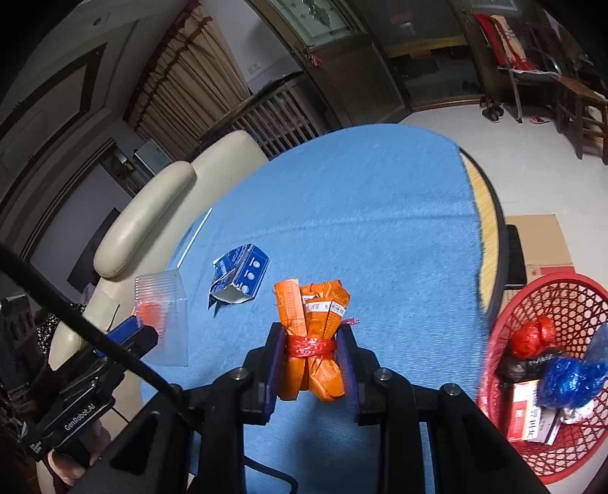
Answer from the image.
Let me know whether the surface at [411, 140] is farther from the camera than 60 cm.
[A] Yes
[B] No
B

Who's closer to the camera, the surface at [176, 413] or the surface at [491, 275]?
[A] the surface at [491, 275]
[B] the surface at [176, 413]
B

Seen from the camera, which is farther off, the surface at [399, 135] or the surface at [362, 463]?
[A] the surface at [362, 463]
[B] the surface at [399, 135]
B

Are the camera and the surface at [211, 347] separated by more than 41 cm?
[A] Yes
[B] No
B

Checking: how far is the surface at [142, 134] from my camera right now?
[A] 521.9 cm
[B] 320.0 cm
B

The surface at [411, 140] from the surface at [399, 135], distance?
[A] 9.6 cm
[B] 1.4 cm
[C] 2.7 cm
[D] 5.1 cm
D

